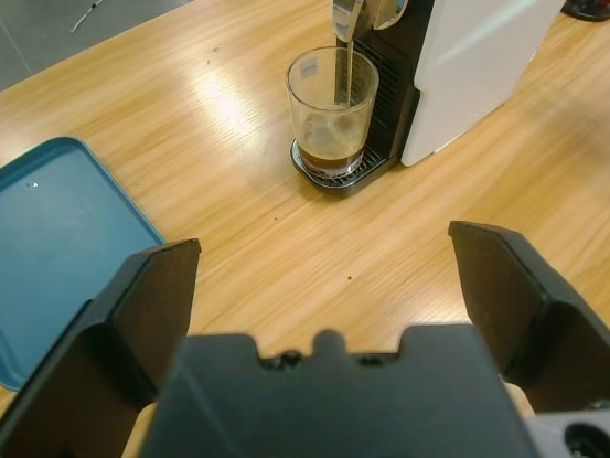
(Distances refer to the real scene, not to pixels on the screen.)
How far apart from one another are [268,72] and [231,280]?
28.4cm

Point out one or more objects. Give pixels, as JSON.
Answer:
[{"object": "clear glass", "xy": [334, 112]}]

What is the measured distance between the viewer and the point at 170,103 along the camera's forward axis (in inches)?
16.64

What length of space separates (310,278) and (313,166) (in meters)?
0.107

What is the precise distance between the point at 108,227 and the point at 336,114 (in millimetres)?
250

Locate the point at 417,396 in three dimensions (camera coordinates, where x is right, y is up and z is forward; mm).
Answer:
(16, -24, 44)

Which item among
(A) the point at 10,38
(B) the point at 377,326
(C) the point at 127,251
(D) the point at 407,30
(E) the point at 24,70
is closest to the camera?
(D) the point at 407,30

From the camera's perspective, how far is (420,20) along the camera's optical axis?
0.226 m

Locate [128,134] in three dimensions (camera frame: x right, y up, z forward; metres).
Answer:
(-0.203, 0.108, 0.401)

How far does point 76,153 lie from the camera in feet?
1.271

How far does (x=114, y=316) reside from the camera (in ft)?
0.240

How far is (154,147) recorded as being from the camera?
15.33 inches

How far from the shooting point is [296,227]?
0.331 meters

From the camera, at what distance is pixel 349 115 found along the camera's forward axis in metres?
0.261

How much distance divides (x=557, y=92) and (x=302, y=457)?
0.526 meters

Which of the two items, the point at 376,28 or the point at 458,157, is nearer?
the point at 376,28

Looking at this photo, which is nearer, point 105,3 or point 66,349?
point 66,349

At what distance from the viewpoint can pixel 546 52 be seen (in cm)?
44.7
